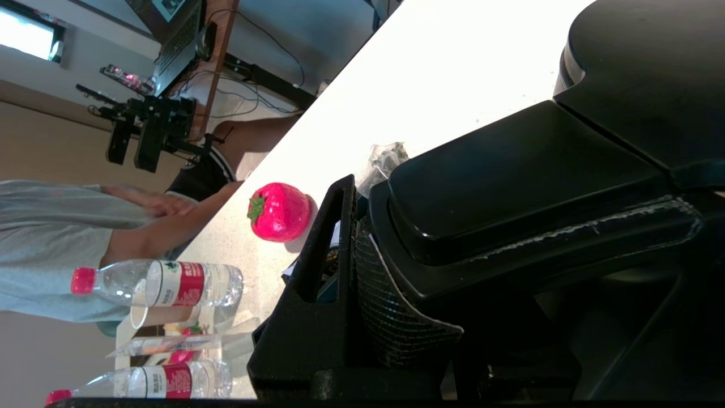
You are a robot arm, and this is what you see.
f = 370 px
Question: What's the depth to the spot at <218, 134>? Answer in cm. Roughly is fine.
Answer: 123 cm.

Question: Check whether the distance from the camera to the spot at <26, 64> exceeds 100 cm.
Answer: Yes.

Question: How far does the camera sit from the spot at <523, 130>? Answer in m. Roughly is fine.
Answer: 0.09 m.

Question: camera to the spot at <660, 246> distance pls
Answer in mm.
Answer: 67 mm.

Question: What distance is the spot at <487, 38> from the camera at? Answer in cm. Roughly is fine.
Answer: 35 cm.

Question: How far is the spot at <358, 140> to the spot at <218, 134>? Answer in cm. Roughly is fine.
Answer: 93 cm.

